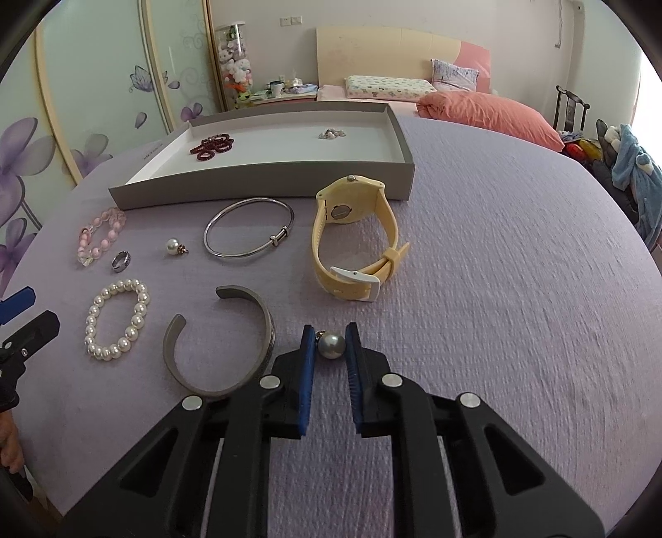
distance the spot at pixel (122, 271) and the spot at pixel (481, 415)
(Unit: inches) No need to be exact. 10 inches
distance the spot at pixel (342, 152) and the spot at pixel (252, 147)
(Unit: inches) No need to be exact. 5 inches
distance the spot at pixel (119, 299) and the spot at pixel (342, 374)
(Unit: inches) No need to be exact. 7 inches
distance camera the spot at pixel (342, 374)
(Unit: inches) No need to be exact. 5 inches
